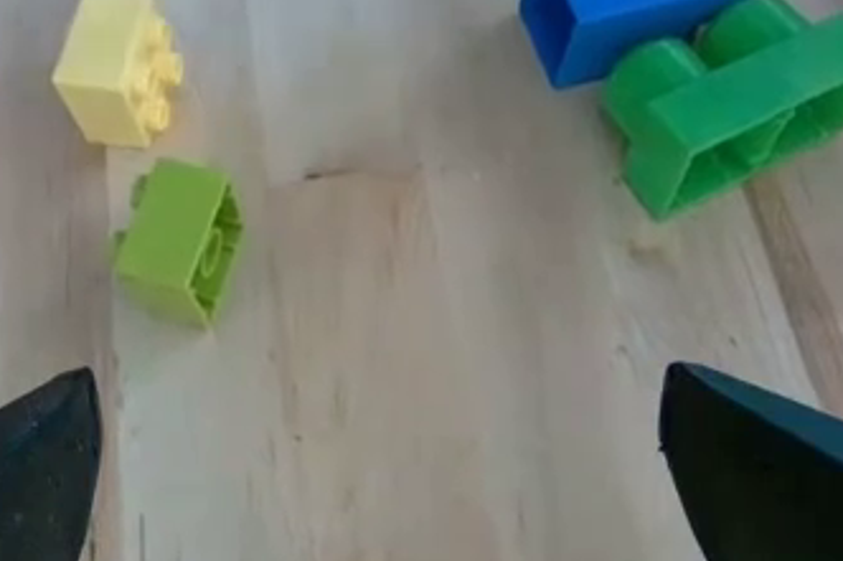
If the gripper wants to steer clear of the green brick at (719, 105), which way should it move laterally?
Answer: Left.
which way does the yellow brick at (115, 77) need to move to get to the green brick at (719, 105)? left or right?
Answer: Right.
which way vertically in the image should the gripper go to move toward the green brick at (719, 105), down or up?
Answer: Up.
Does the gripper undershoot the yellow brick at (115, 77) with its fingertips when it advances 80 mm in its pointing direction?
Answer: Yes.
